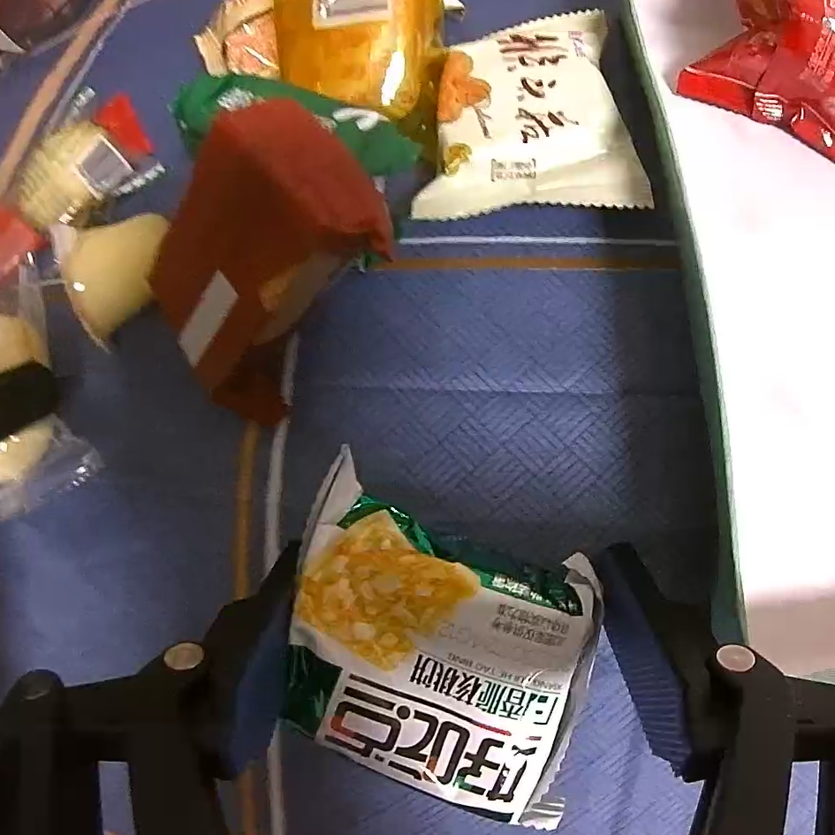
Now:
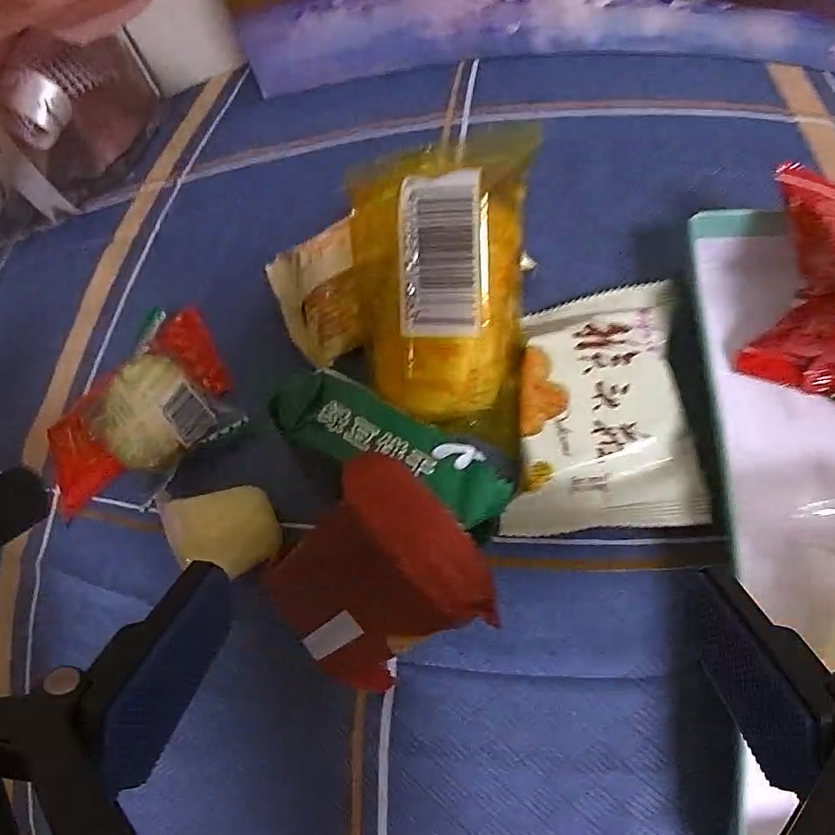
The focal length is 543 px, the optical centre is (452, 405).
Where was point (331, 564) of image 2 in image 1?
[206, 210]
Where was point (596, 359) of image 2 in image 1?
[521, 60]
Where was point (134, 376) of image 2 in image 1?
[54, 145]
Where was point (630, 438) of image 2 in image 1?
[557, 124]
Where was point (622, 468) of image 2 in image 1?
[550, 156]
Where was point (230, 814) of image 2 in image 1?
[110, 609]
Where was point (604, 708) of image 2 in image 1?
[541, 430]
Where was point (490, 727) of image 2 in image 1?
[400, 457]
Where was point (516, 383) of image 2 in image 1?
[436, 86]
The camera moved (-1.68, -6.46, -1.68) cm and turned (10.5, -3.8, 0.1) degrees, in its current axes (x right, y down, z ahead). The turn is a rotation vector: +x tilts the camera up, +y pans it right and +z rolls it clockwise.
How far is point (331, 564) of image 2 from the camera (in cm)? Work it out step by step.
Match in image 1: (206, 210)
Lens distortion: too large to triangulate
Estimated depth ≈ 13.5 cm
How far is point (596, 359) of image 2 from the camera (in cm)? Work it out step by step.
Match in image 1: (521, 60)
Lens distortion: too large to triangulate
Estimated depth ≈ 17.7 cm
